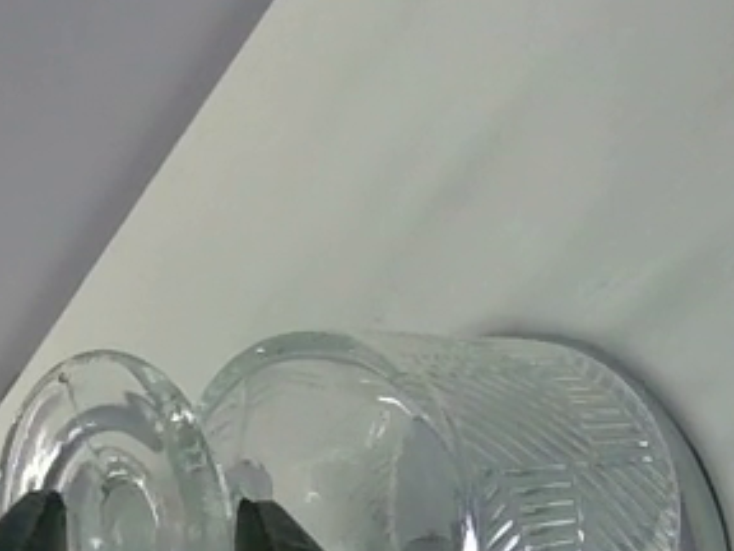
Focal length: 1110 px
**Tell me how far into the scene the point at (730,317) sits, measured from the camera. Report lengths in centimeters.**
Close to 34.8 centimeters.

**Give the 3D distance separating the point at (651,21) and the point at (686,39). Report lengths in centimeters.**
Approximately 1.3 centimeters.

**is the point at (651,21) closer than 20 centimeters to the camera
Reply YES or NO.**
NO

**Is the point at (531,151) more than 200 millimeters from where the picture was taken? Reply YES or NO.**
YES

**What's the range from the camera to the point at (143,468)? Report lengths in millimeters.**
The depth is 152 millimeters.

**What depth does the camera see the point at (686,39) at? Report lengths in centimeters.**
36.0 centimeters, roughly.

